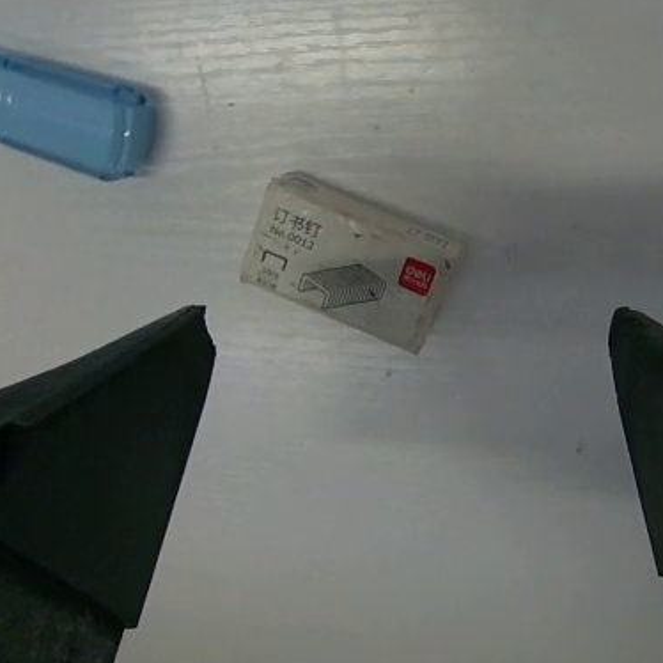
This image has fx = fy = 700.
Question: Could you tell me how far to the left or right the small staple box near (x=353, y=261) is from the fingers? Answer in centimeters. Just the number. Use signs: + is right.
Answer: -1.6

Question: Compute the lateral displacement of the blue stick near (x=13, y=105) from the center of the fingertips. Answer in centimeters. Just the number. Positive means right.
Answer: -11.1

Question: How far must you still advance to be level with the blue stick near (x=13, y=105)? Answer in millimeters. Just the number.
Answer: 68

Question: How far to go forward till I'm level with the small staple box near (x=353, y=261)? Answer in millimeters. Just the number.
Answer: 31

